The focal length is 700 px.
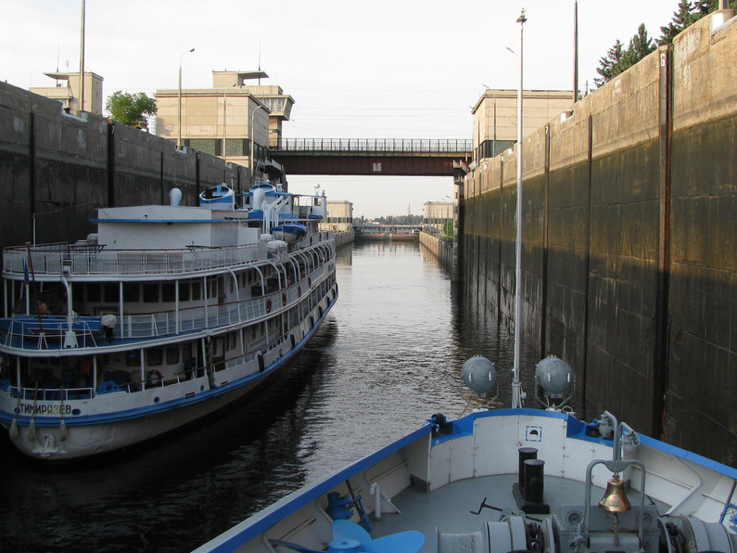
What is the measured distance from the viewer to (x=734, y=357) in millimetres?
13475

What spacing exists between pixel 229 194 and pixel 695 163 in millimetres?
23887

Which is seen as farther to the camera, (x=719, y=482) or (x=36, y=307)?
(x=36, y=307)

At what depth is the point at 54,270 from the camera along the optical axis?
20.6m

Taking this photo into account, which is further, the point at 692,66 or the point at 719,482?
the point at 692,66

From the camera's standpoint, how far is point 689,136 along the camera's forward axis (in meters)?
16.2

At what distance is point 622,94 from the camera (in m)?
21.4

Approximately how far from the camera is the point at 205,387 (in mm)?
22094

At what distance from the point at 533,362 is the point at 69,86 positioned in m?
61.2

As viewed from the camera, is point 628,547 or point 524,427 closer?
point 628,547

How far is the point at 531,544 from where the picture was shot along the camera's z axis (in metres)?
6.19

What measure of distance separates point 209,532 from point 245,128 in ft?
210

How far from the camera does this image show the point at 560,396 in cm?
1198

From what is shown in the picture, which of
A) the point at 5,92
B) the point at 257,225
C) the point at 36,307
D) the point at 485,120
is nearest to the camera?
the point at 36,307

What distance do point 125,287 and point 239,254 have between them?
14.5ft

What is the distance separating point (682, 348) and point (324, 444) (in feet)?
37.4

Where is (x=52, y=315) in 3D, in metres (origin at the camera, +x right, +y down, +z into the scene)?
(-9.34, 1.13, 20.94)

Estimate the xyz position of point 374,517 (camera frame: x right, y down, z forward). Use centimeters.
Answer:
(9, 319, 947)

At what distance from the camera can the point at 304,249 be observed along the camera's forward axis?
128ft

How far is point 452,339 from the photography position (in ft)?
134

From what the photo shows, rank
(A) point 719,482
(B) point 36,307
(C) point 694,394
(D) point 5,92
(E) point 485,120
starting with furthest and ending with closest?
(E) point 485,120, (D) point 5,92, (B) point 36,307, (C) point 694,394, (A) point 719,482

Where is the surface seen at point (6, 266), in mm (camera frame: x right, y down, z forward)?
(-10865, -300, 21192)

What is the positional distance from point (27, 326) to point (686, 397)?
16809mm
